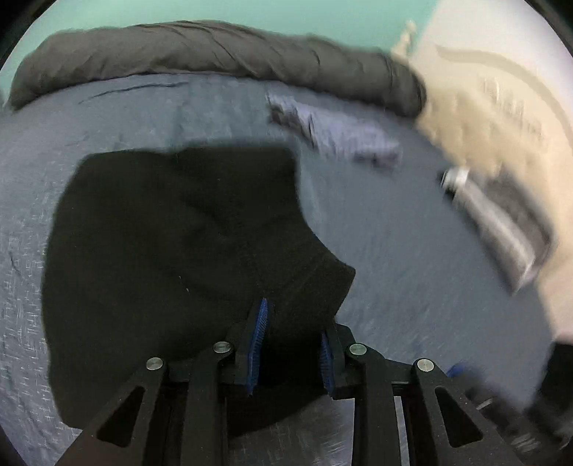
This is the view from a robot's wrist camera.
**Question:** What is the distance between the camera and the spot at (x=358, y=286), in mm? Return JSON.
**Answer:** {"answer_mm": 267}

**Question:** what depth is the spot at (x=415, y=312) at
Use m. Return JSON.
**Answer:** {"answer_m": 0.27}

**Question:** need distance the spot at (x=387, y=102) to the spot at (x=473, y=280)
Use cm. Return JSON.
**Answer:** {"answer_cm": 76}

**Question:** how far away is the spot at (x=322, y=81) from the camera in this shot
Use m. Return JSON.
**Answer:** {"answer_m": 0.67}

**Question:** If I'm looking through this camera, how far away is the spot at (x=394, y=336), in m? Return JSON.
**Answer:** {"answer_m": 0.24}

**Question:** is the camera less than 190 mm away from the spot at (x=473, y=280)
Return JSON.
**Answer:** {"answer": false}

